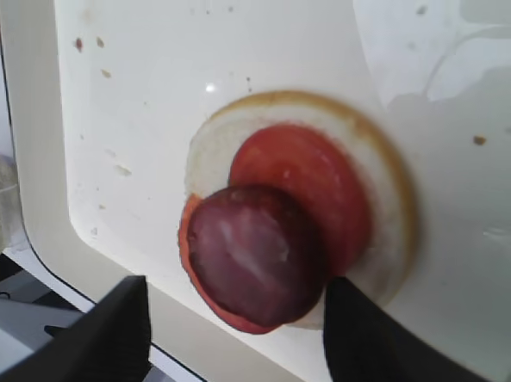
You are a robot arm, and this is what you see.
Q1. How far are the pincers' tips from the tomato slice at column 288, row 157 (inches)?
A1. Around 2.0 inches to the tomato slice at column 288, row 157.

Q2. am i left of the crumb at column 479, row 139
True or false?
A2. True

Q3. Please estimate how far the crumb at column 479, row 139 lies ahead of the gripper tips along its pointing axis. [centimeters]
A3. Something like 2.1 centimeters.

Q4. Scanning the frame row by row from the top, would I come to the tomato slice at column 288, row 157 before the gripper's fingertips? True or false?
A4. True.

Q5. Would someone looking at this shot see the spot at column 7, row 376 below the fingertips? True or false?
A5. True.

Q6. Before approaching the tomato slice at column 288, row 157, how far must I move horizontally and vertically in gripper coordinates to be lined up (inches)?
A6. The gripper should go 0.7 inches to the right and 1.4 inches up.

